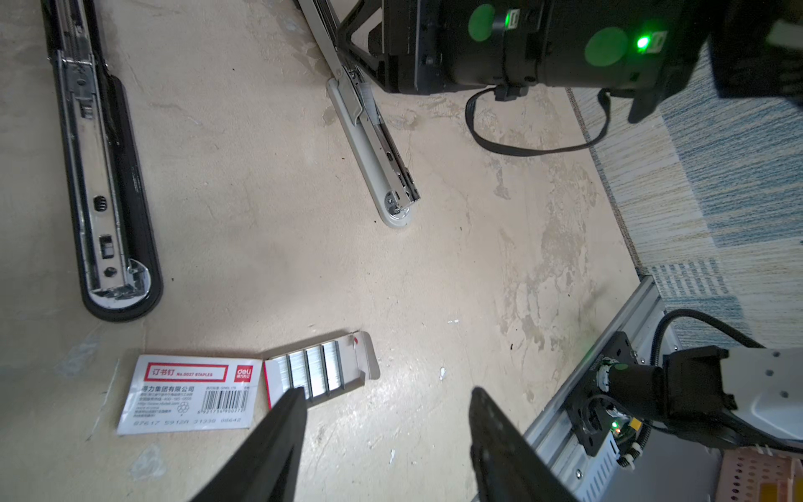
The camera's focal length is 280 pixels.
Tell me: which way should the gripper move sideways to avoid the black stapler, left or right?
Answer: right
To land on the red label, should the black stapler move up or down on screen?
Answer: down
If the robot picked up the staples, which way would it have to carry it in the image to reach the black stapler, down or up?
Answer: up
Moving left or right — which one takes the gripper toward the red label?
Answer: left
Determine whether a 2 centimetres forward translation of the gripper leaves the fingertips short of the point level with the red label.
Answer: Yes
